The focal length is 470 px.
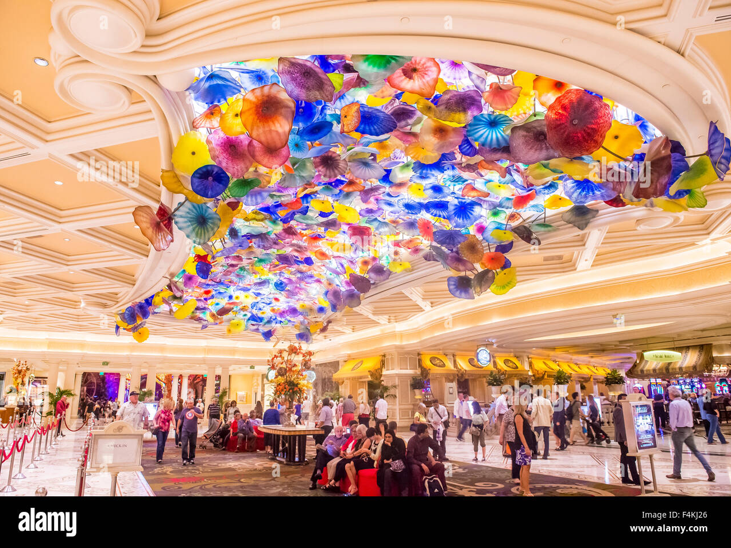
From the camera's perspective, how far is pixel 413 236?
6535 mm

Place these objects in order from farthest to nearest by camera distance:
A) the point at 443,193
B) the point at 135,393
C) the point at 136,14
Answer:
the point at 135,393, the point at 443,193, the point at 136,14

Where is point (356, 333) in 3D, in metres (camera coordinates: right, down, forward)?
(-0.40, 2.56, 20.44)

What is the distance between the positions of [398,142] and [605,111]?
5.72ft

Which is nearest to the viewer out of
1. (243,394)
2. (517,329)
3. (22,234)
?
(22,234)

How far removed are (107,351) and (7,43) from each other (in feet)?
69.6

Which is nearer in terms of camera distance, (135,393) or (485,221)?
(485,221)

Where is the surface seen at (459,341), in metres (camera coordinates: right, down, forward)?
(3.11, 2.25, 15.73)

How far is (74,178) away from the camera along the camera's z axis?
18.8 feet

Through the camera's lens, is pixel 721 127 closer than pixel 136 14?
No

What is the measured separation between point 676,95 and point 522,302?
9.30 m

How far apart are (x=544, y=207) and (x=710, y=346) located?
48.8 feet

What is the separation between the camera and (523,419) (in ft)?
22.4

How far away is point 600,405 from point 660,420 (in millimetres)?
2225

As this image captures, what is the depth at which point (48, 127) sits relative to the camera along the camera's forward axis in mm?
4421

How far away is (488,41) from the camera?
2869 millimetres

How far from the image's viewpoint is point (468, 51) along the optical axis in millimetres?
2894

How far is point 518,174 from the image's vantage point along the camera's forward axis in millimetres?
4860

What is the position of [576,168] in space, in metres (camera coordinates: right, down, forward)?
(1.76, -0.88, 3.96)

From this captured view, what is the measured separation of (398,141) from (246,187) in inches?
60.0

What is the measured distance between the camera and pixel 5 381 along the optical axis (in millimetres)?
21800

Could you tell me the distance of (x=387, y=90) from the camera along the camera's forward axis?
3702mm

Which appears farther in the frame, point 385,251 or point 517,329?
point 517,329
